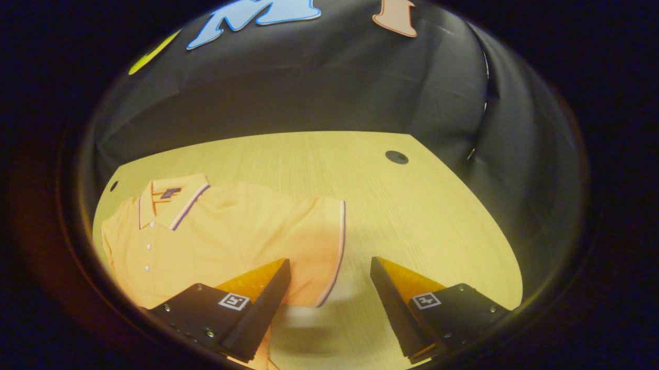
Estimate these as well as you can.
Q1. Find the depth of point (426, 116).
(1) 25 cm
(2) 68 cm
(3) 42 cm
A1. 3

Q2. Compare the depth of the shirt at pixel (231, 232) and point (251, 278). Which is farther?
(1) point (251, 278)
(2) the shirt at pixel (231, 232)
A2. 2

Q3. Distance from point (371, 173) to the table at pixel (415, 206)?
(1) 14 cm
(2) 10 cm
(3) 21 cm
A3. 2

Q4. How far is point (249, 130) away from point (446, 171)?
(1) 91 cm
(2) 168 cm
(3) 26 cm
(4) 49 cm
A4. 4

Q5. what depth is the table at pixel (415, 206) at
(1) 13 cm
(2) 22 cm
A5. 2

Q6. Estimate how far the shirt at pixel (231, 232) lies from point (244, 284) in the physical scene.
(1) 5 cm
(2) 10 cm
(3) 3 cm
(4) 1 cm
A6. 2

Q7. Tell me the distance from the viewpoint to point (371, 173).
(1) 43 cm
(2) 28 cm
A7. 2

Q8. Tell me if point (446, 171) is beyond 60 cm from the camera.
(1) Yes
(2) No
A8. 2

